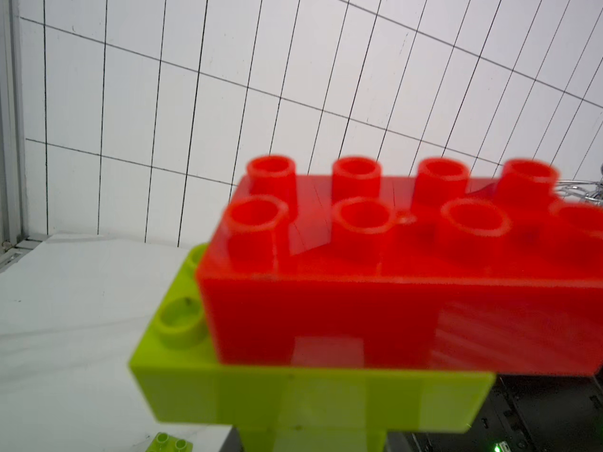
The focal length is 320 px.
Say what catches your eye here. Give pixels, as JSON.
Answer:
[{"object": "red toy brick", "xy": [423, 287]}]

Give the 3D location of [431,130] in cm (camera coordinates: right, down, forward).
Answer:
(25.3, -17.3, 62.2)

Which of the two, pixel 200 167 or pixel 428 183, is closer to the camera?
pixel 428 183

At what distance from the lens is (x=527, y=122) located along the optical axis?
0.65 m

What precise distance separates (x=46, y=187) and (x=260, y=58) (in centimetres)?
40.6

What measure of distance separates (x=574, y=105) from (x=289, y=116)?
23.51 inches

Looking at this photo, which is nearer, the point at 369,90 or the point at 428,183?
the point at 428,183

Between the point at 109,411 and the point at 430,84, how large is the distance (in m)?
0.65

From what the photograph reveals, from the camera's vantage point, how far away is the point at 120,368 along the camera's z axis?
32.4cm

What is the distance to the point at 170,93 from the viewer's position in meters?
0.53

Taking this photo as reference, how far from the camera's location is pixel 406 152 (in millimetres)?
627

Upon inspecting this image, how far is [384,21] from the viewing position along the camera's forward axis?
55.0 cm

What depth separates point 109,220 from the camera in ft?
1.89

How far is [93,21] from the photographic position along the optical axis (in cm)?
48.9

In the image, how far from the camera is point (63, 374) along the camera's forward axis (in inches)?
11.96

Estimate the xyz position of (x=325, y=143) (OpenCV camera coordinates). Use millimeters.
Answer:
(47, -141, 596)

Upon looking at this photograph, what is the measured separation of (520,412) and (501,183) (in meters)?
0.18
